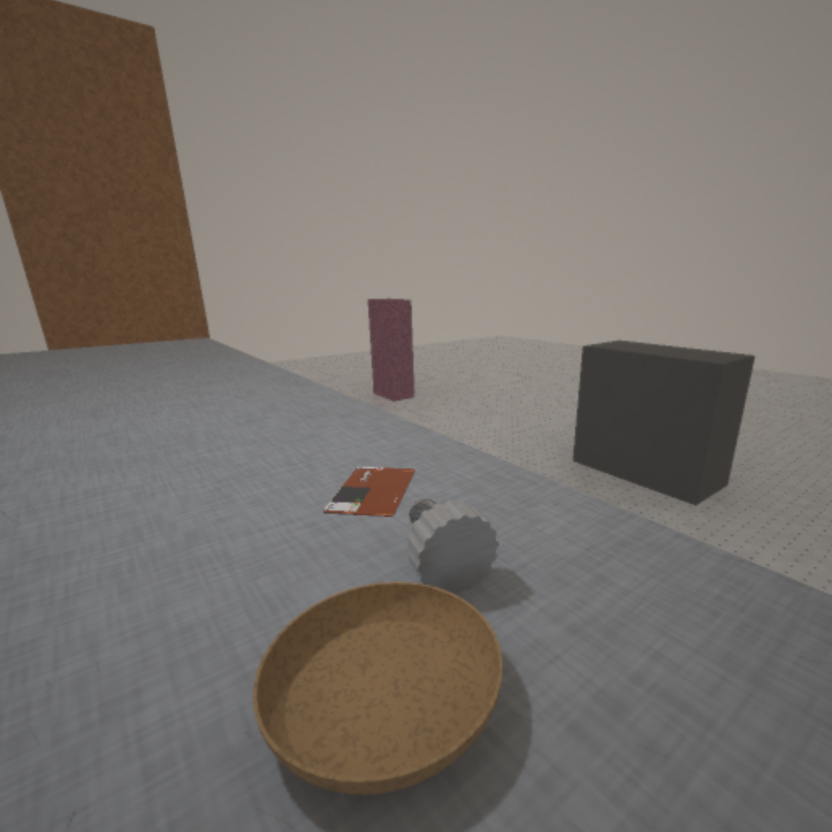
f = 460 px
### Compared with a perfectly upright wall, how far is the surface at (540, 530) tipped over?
About 90 degrees.

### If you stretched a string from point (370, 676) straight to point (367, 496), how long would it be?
About 0.177 m.

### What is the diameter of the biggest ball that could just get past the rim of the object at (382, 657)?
About 0.094 m.

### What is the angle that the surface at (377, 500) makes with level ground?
About 0 degrees.

